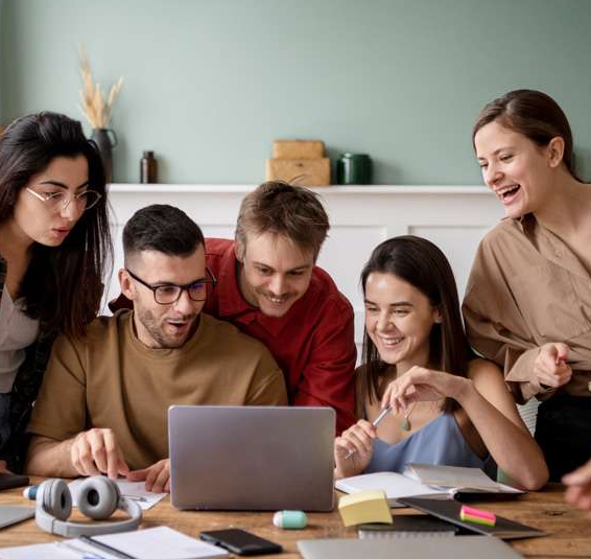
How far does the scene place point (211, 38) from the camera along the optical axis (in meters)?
5.00

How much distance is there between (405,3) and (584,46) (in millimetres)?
983

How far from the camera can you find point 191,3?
499 cm

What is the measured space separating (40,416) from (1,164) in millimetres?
606

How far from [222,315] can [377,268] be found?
0.43 metres

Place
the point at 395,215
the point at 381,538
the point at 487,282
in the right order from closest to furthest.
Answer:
the point at 381,538
the point at 487,282
the point at 395,215

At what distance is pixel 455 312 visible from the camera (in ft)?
7.71

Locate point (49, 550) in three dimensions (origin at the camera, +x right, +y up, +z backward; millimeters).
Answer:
(-395, -434, -1455)

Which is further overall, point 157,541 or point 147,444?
point 147,444

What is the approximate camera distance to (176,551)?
1.45 metres

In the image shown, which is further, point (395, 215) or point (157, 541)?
point (395, 215)

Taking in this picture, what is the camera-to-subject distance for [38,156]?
2125 millimetres

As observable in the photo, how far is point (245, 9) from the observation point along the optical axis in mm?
4973

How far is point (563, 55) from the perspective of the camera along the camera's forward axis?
16.1ft

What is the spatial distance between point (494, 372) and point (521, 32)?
10.2 feet

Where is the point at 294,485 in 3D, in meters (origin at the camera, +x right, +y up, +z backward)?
(0.00, -0.39, -1.73)

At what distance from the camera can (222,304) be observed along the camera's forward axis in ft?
7.95

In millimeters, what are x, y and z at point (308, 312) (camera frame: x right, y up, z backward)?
(35, -89, -2435)

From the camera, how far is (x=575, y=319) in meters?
2.32

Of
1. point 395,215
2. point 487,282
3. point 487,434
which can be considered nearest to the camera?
point 487,434

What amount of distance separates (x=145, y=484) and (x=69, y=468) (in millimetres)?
209

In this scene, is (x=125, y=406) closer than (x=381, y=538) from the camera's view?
No

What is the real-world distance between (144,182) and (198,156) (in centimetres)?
33
